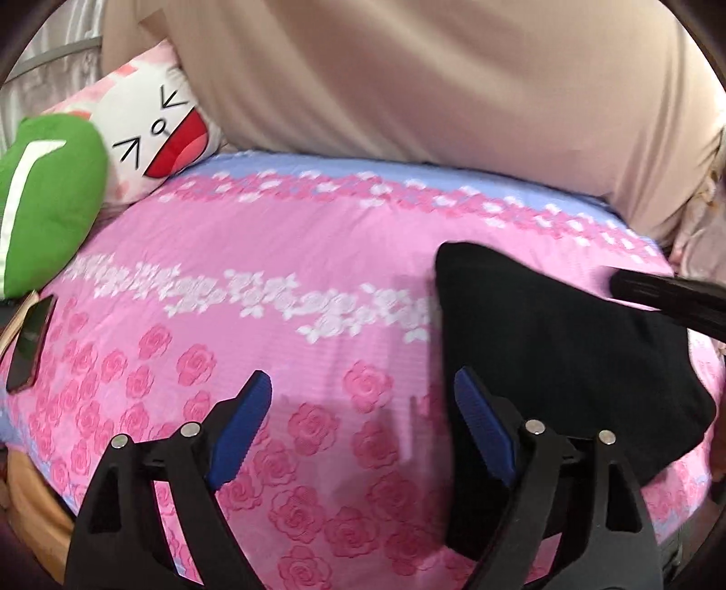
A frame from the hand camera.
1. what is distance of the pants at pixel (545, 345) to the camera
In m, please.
0.189 m
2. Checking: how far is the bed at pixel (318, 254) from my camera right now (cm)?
29.7 cm
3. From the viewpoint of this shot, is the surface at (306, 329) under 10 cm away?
No
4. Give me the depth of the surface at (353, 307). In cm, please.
24.3 cm
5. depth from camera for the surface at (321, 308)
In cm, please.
24.1 cm
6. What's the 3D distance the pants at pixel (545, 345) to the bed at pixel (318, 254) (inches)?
9.4 in
